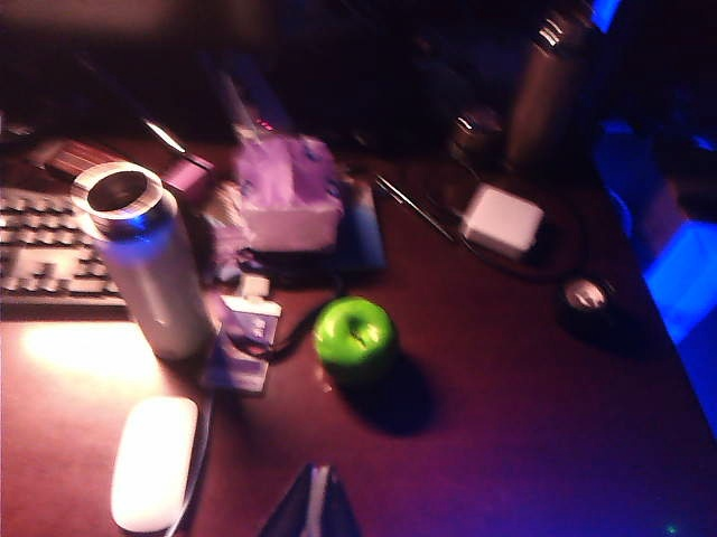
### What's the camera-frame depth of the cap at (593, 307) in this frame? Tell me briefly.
It's 537mm away.

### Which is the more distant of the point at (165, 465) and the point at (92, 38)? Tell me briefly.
The point at (92, 38) sits farther back.

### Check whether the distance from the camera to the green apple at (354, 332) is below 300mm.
No.

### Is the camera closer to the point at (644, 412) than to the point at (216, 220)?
Yes.

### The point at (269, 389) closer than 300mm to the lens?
No.

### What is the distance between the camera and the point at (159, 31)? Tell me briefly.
The point at (159, 31) sits about 611mm away.

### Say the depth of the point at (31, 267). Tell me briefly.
542mm or so.

